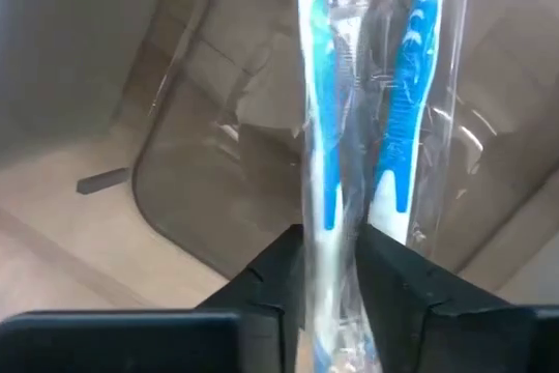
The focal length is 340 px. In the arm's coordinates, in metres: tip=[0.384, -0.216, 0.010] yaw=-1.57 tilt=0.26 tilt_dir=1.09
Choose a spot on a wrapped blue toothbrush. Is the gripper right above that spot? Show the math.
Wrapped blue toothbrush: at (322, 123)
Where the gripper would land: (337, 240)
Gap right in the image ≈ -0.004 m
Gap up in the image ≈ 0.037 m
Image right, in the arm's axes = (cos(yaw), sin(yaw)) = (cos(-1.57), sin(-1.57)) = (0.001, -1.000)
Image up, in the arm's axes = (-sin(yaw), cos(yaw)) = (1.000, 0.001)
Move = gap right × image right + gap up × image up = -0.004 × (0.001, -1.000) + 0.037 × (1.000, 0.001) = (0.037, 0.004) m
New position = tip + move = (0.384, -0.216) + (0.037, 0.004) = (0.421, -0.212) m
Length of the move = √(0.037² + 0.004²) = 0.037 m
Lined up (within 0.02 m)? 0.037 ≥ 0.02, so no
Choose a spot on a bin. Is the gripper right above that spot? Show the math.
Bin: at (199, 197)
Where the gripper would land: (337, 240)
Gap right in the image ≈ -0.054 m
Gap up in the image ≈ 0.008 m
Image right, in the arm's axes = (cos(yaw), sin(yaw)) = (cos(-1.57), sin(-1.57)) = (0.001, -1.000)
Image up, in the arm's axes = (-sin(yaw), cos(yaw)) = (1.000, 0.001)
Move = gap right × image right + gap up × image up = -0.054 × (0.001, -1.000) + 0.008 × (1.000, 0.001) = (0.008, 0.054) m
New position = tip + move = (0.384, -0.216) + (0.008, 0.054) = (0.392, -0.162) m
Length of the move = √(0.008² + 0.054²) = 0.055 m
Lined up (within 0.02 m)? 0.055 ≥ 0.02, so no
